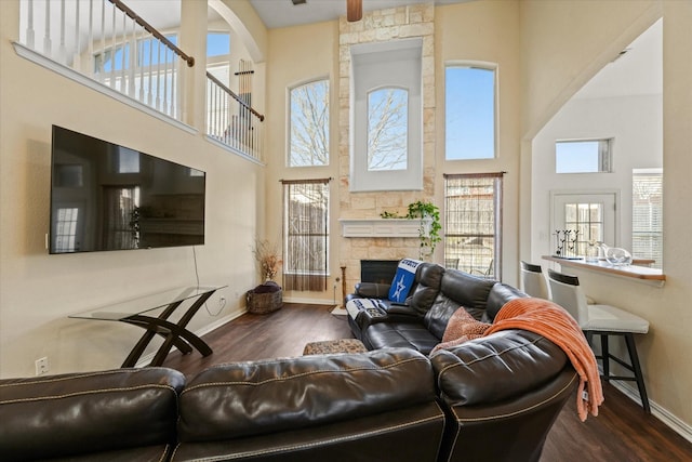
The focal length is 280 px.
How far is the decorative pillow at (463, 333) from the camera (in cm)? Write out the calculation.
Endpoints: (459, 307), (431, 354)
Real span ≈ 32.9 cm
Span in the image = √((459 − 431)² + (354 − 307)²) = 55 px
Distance from the camera = focal length × real span / span in the image = 280 × 32.9 / 55 = 167.5 cm
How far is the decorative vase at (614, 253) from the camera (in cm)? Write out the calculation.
Endpoints: (602, 251), (632, 259)
Real span ≈ 28.4 cm
Span in the image = √((632 − 602)² + (259 − 251)²) = 31 px
Distance from the camera = focal length × real span / span in the image = 280 × 28.4 / 31 = 256.5 cm
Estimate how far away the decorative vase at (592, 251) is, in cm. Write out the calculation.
Endpoints: (592, 241), (592, 261)
Real span ≈ 35.1 cm
Span in the image = 261 − 241 = 20 px
Distance from the camera = focal length × real span / span in the image = 280 × 35.1 / 20 = 491.4 cm
